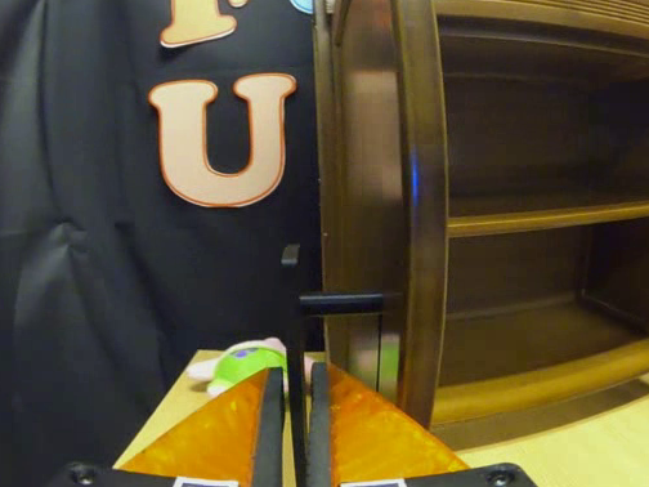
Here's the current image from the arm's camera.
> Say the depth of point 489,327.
746 millimeters
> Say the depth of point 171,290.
953 millimeters
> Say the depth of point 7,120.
624 millimeters
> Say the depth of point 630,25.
328 millimeters
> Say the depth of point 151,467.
78 millimeters
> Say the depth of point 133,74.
808 millimeters
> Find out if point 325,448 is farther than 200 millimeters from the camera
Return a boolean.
false
